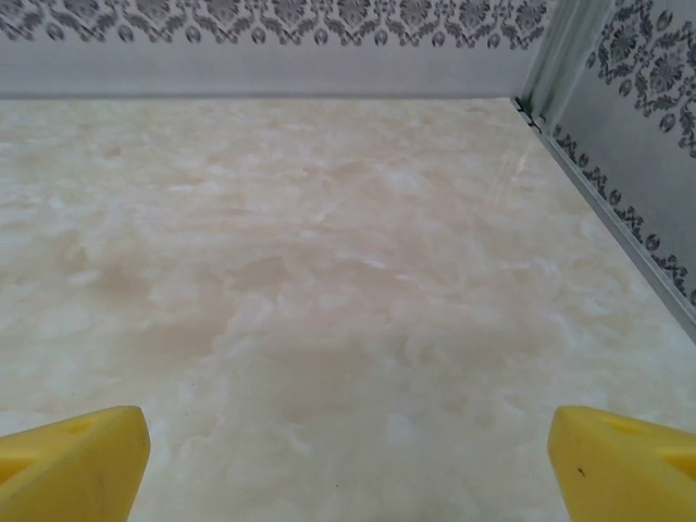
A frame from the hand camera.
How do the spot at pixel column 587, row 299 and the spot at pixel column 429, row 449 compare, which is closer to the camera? spot at pixel column 429, row 449
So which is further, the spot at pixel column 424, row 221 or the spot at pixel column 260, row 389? spot at pixel column 424, row 221
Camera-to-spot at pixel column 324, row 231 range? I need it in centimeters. 29.1
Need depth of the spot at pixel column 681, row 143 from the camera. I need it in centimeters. 32.6
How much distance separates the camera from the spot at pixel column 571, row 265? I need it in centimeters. 29.2
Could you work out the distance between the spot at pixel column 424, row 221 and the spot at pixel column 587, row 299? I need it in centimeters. 11.8
